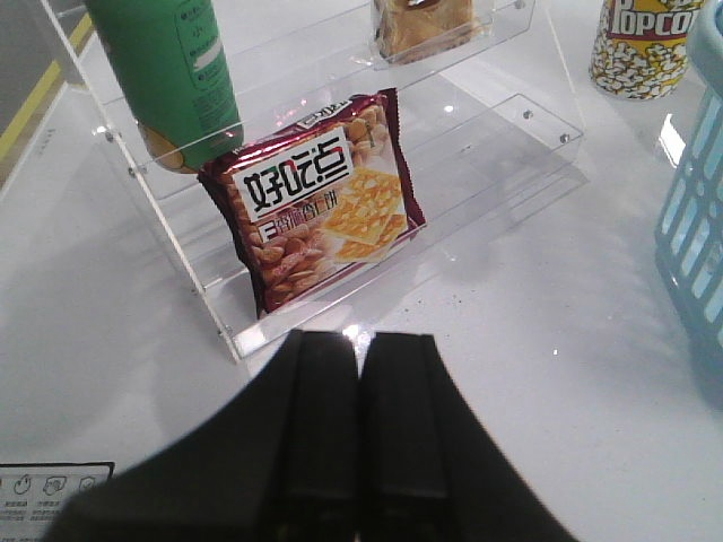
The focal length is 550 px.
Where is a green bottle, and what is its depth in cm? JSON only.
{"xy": [162, 44], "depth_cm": 30.2}
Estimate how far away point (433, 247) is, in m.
0.45
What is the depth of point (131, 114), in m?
0.35
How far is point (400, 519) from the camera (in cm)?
7.1
